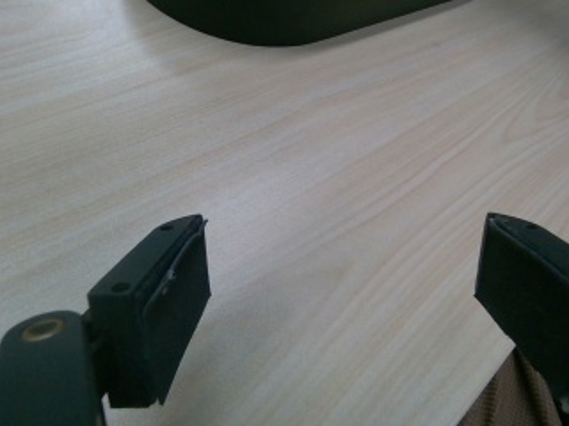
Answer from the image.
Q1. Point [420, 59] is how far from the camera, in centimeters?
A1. Around 24.0 cm.

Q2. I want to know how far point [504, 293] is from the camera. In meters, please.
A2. Roughly 0.085 m.

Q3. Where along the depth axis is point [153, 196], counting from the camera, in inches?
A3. Point [153, 196] sits about 6.1 in away.

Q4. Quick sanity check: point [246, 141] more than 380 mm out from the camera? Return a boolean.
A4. False

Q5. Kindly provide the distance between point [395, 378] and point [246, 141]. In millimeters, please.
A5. Looks like 118 mm.

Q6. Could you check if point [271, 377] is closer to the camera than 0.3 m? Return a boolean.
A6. True

